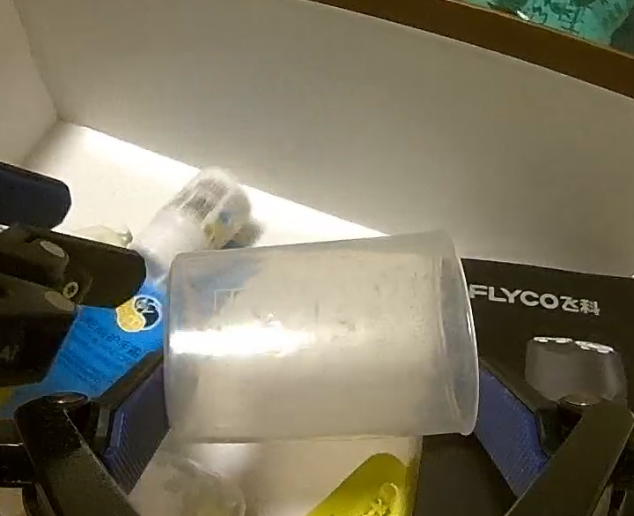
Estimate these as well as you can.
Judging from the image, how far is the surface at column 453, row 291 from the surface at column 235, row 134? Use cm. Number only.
14.7
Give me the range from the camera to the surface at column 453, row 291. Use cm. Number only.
13.4
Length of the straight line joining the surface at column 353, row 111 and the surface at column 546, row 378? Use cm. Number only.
10.7
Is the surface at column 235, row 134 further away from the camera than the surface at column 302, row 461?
yes
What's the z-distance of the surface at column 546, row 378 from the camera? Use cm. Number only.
17.7
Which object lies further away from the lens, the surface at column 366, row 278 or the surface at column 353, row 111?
surface at column 353, row 111
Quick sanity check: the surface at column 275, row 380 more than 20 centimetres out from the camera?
no
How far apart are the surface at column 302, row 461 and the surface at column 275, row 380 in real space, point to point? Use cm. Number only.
9.7
